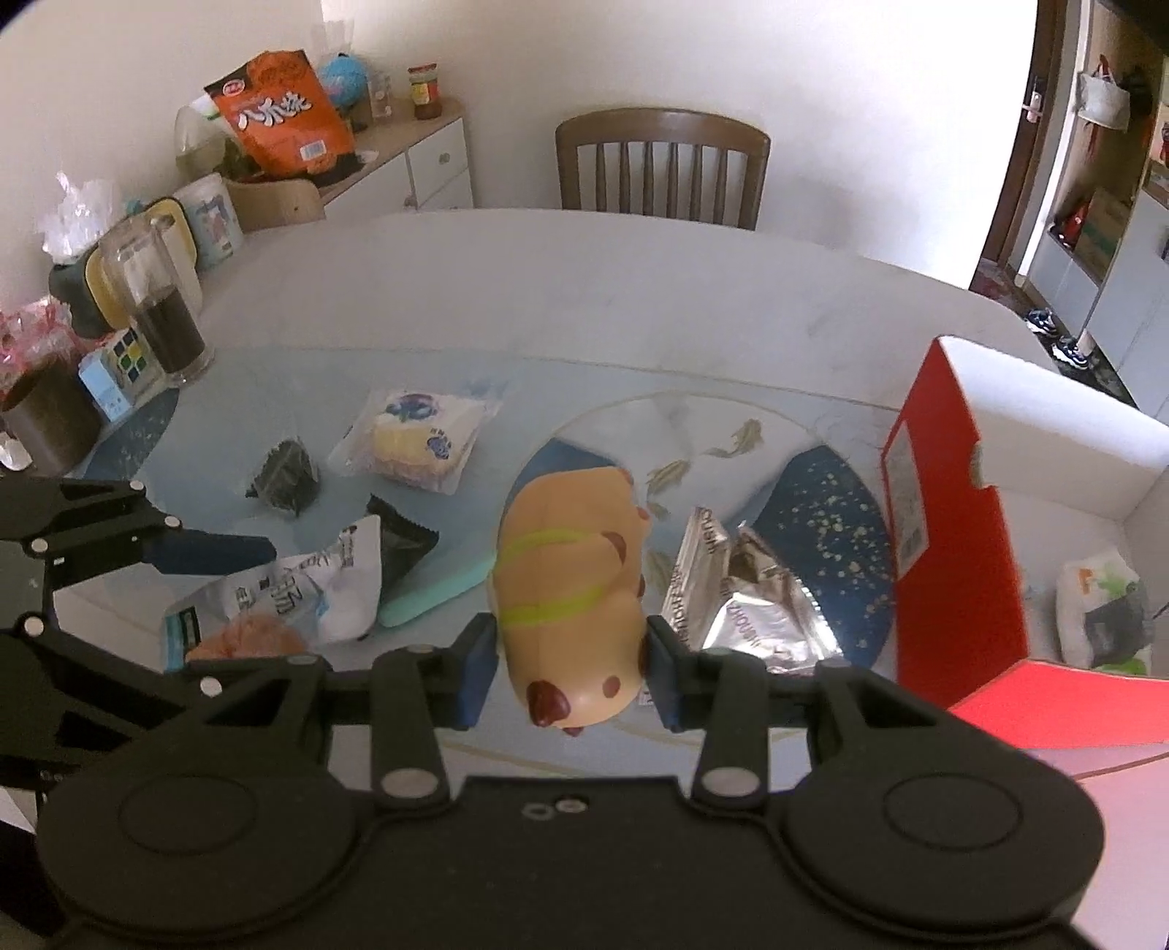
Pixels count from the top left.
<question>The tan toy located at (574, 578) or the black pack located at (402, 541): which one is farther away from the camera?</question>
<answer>the black pack</answer>
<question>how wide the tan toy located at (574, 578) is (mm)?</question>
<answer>39 millimetres</answer>
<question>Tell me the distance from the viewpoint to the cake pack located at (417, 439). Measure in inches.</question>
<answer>12.4 inches</answer>
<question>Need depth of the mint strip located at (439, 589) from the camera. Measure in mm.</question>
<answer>296 millimetres</answer>
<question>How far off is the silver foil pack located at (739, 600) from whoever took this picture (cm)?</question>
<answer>23.8 centimetres</answer>
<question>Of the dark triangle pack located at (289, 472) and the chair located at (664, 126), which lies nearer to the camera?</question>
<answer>the dark triangle pack</answer>
